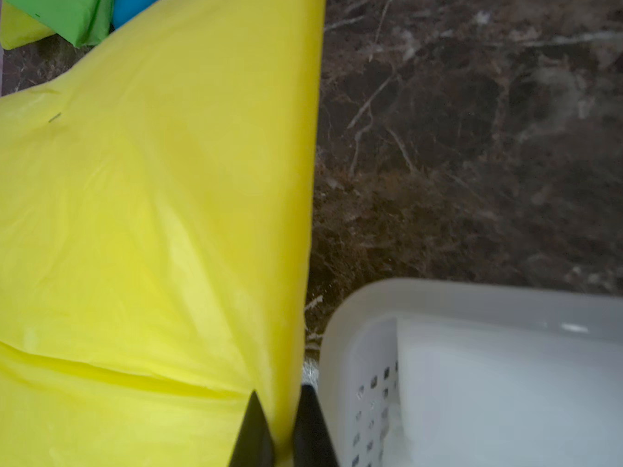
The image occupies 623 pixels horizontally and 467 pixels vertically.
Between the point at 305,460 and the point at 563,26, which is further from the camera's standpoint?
the point at 563,26

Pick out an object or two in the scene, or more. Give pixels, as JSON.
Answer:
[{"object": "film", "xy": [122, 240]}]

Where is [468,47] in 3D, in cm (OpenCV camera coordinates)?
(10.0, -11.2, 21.4)

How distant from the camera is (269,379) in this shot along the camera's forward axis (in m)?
0.081

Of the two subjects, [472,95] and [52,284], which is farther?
[472,95]

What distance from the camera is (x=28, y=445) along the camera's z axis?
0.451 ft

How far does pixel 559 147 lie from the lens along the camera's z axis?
0.198 meters

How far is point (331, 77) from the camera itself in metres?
0.251

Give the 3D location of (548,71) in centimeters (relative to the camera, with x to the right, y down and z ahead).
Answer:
(13.6, -8.8, 19.9)

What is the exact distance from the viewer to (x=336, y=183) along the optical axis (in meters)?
0.251

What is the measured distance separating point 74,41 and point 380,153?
0.360 m

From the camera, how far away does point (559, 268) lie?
199 millimetres

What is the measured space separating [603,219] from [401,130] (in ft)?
0.394

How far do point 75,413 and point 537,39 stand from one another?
30.9 centimetres

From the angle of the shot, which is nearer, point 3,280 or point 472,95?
point 3,280

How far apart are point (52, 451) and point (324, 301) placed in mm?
185

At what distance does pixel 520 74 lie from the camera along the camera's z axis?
0.670 ft

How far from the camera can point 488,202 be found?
0.696 feet
